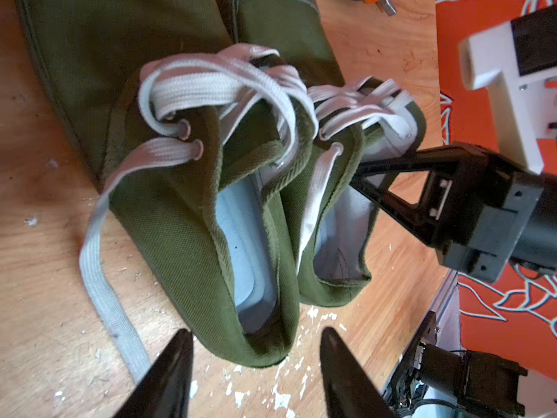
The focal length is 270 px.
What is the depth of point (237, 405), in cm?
21.6
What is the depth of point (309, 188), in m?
0.16
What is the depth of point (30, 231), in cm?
12.9
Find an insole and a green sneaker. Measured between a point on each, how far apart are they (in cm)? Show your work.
Insole: pixel (255, 251), depth: about 18.6 cm
Green sneaker: pixel (192, 153), depth: about 10.9 cm
Gap in the image plane: about 6.0 cm
Depth gap = 18.6 - 10.9 = 7.7 cm
Distance = sqrt(gap in the image plane^2 + depth gap^2) = sqrt(6.0^2 + 7.7^2) = 9.8 cm
